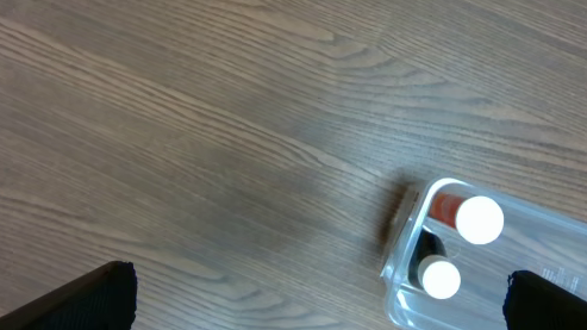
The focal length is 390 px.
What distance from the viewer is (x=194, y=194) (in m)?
0.42

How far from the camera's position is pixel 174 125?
0.42 metres

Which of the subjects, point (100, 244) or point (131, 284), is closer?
point (131, 284)

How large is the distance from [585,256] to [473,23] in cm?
28.4

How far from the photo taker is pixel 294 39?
1.358 feet

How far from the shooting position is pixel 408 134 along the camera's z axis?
1.345 ft

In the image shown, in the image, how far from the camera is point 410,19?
1.340ft

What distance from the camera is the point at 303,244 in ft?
1.37

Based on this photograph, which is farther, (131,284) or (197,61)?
(197,61)

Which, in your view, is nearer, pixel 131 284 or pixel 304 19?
pixel 131 284

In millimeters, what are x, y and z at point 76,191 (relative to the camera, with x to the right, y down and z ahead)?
(-229, 27, 427)

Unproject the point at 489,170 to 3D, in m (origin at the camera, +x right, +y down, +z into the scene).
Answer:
(0.214, 0.007, 0.407)

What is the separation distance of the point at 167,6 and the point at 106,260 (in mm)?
279

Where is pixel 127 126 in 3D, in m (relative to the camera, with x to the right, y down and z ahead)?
(-0.176, -0.041, 0.423)

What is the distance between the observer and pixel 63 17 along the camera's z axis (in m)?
0.42

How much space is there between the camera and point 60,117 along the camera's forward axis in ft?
1.40

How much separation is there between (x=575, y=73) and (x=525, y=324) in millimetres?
432

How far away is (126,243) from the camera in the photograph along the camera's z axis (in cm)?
42.5

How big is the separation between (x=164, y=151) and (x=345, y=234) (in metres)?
0.21

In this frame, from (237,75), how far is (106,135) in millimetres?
153

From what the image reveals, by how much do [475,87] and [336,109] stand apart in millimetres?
155
